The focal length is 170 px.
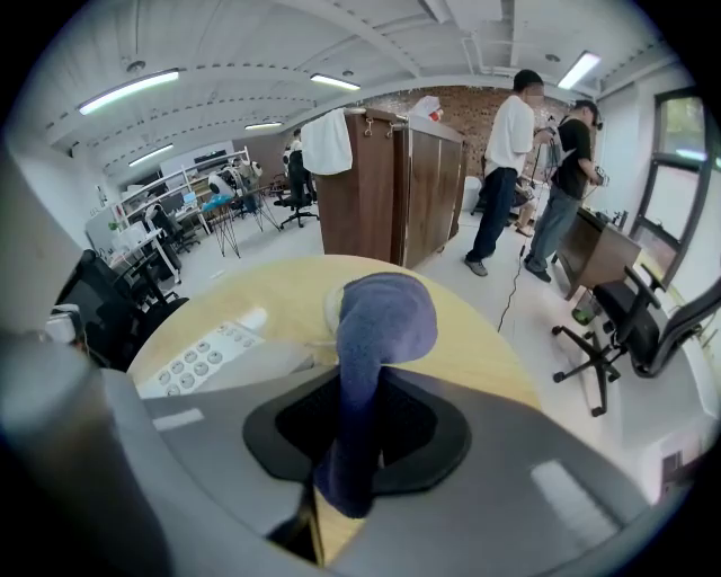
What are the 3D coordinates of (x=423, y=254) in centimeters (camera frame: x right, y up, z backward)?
(43.6, 20.4, -116.8)

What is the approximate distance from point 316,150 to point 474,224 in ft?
8.066

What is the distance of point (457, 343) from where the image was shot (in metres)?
0.166

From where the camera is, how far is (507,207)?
3.351 feet

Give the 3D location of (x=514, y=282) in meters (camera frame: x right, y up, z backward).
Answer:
(1.364, 0.002, -1.222)

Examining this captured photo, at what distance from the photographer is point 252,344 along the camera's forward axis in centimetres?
15.7

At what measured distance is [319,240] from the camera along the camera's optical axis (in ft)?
6.985

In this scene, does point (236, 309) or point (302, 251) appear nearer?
point (236, 309)

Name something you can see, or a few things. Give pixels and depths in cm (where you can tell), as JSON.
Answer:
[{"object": "cloth", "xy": [381, 327], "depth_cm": 9.6}, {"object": "keypad", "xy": [205, 362]}]

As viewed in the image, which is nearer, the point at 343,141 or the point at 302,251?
the point at 343,141

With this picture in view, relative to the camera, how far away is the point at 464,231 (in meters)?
2.002

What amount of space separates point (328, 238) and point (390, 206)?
39.6 cm

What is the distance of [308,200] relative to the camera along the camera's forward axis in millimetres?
2462

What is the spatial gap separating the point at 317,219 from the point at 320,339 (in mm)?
2928

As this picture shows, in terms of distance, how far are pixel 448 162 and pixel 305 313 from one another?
4.205ft

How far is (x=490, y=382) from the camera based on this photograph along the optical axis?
0.126 meters

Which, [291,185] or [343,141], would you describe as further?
[291,185]

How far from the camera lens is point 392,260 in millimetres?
1034
